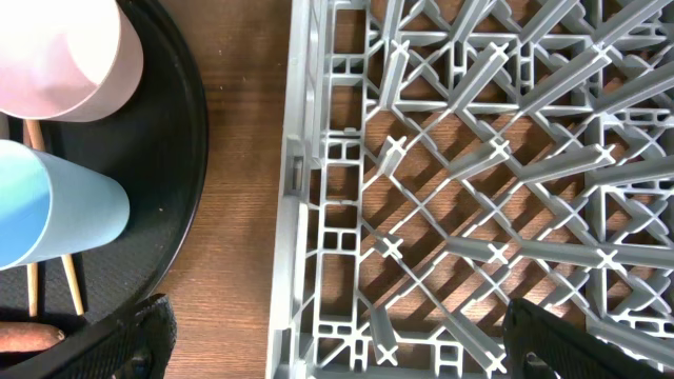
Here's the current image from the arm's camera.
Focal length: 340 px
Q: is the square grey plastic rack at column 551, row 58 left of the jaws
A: nope
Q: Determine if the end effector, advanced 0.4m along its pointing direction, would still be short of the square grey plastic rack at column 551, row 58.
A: nope
